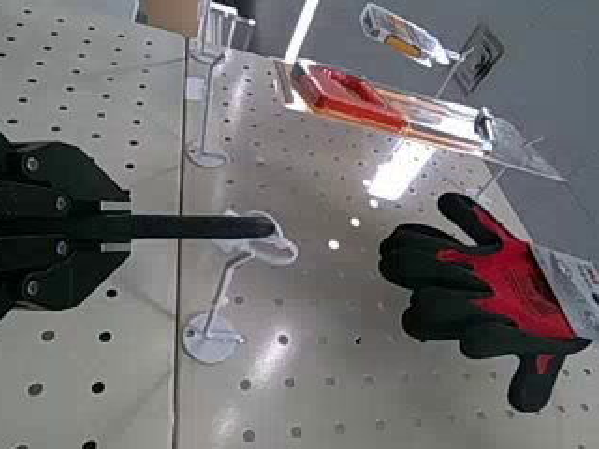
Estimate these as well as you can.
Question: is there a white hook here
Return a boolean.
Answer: true

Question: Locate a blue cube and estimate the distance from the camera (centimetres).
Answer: The camera can't see the blue cube from here.

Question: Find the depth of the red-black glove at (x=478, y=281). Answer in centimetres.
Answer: 24cm

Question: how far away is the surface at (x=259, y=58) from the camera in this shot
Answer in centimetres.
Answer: 52cm

